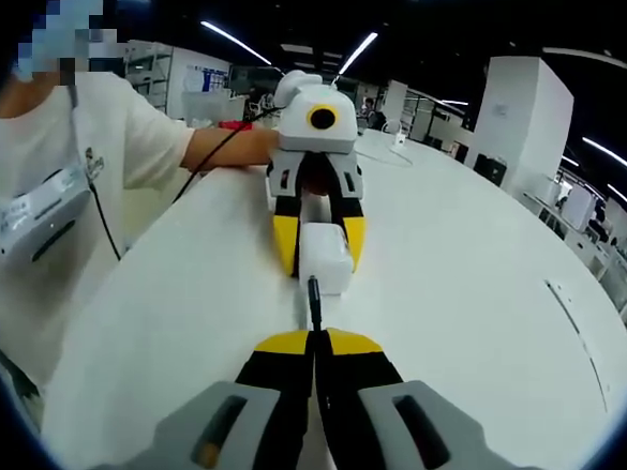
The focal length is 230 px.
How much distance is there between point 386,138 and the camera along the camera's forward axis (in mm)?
1164

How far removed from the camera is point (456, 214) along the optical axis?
1.220 ft

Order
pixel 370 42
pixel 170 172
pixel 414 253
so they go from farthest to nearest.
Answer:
pixel 370 42 → pixel 170 172 → pixel 414 253

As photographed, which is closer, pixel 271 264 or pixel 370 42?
pixel 271 264

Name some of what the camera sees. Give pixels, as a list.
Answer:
- thin black Type-C cable [313,301]

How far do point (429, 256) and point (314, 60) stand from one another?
22.743ft

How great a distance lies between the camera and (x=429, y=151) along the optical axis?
1217mm

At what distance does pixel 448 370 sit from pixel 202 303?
0.592ft

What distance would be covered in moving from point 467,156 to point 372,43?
320.0 centimetres

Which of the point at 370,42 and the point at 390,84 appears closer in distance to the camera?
the point at 370,42

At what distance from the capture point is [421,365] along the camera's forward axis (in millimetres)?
122

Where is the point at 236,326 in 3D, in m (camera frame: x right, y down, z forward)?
(-0.050, 0.058, 0.131)

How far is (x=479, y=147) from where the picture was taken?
2403 millimetres

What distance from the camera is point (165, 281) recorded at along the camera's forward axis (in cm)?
14.5

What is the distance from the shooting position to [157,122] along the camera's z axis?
0.868ft

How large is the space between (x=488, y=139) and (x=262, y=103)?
5155 millimetres

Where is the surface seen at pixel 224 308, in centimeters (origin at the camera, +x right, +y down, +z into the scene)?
(-6.1, 5.0, 14.0)

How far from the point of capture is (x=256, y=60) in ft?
16.419
